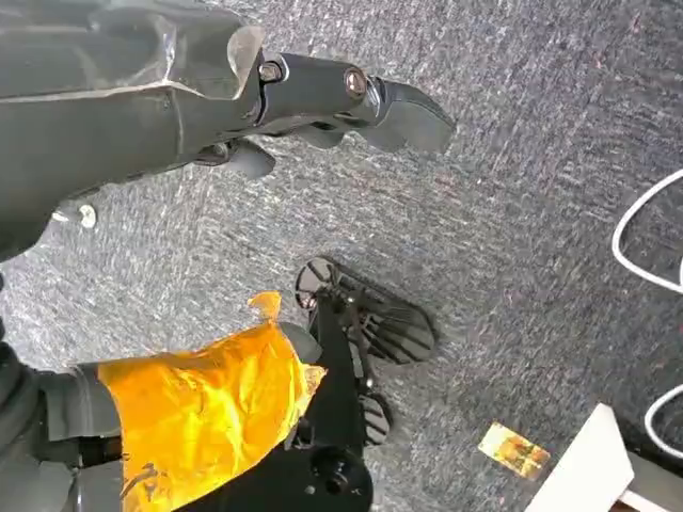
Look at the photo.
[request] Depth reading at the spot at pixel (621, 234)?
[reply] I'd estimate 55.5 centimeters.
[request] What is the depth value of the spot at pixel (148, 338)?
[reply] Looks like 93.1 centimeters.
[request] the depth at the card?
[reply] The camera is 65.7 centimeters from the card.
